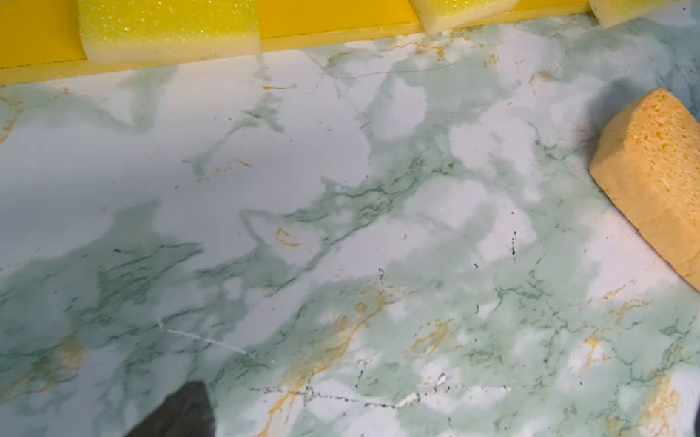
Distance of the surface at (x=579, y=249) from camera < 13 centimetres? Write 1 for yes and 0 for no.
0
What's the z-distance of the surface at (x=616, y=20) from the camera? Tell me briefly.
30.2 centimetres or so.
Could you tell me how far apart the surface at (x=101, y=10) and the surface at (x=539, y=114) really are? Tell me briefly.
Roughly 23.5 centimetres.
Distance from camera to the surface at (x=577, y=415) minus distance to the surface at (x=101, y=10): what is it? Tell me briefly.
It's 3.5 centimetres farther away.
